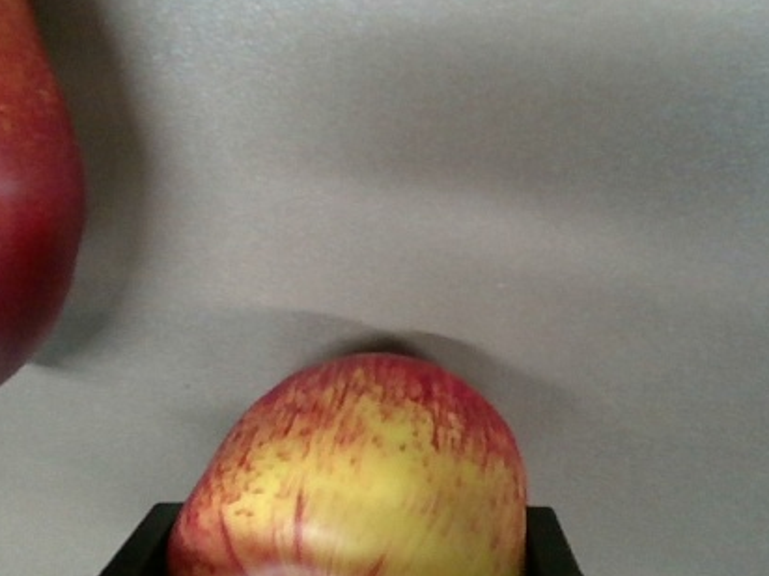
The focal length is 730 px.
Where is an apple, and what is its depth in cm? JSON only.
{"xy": [348, 537], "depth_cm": 11.7}
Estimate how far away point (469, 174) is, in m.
0.159
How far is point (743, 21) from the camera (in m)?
0.144
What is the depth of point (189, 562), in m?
0.126
